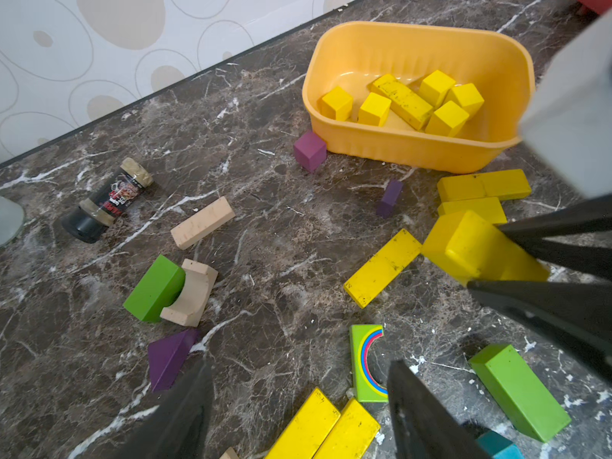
distance camera to the spot at <265, 155> = 13.9 in
the spot at <470, 208> vs the spot at <562, 213> depth delta = 6.6 in
the spice jar at pixel <110, 199> range from camera = 12.0 in
measured depth of the spot at <435, 20> = 16.7 in
estimated depth of the spot at <129, 118> = 15.6 in
distance from camera to the spot at <532, 20> = 15.9 in
lens-to-spot at <384, 360> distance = 10.0 in
